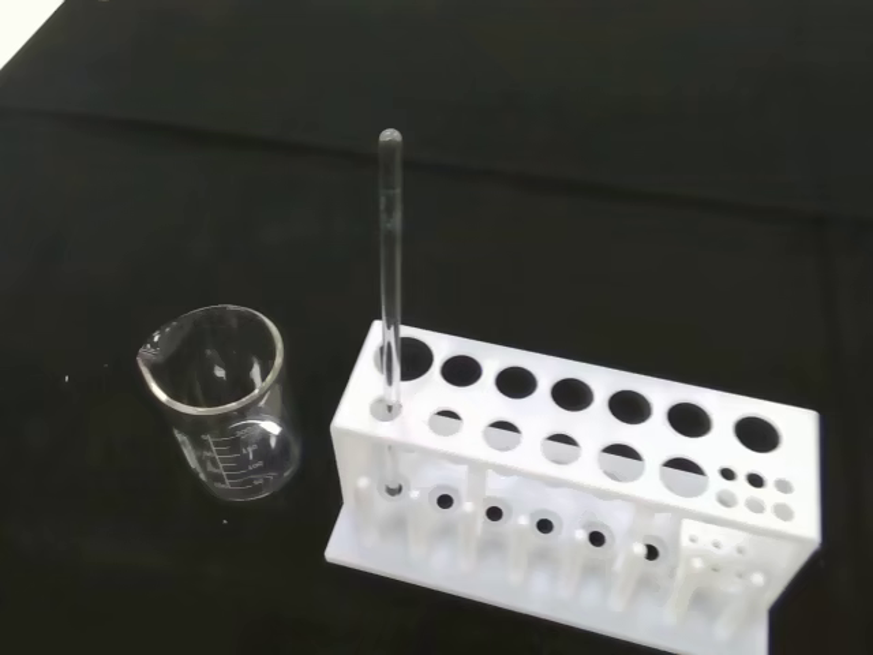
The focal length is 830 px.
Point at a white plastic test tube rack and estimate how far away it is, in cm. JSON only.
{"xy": [540, 505], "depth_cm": 46.6}
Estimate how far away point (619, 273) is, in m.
0.588
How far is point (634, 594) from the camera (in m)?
0.432
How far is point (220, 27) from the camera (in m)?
0.786
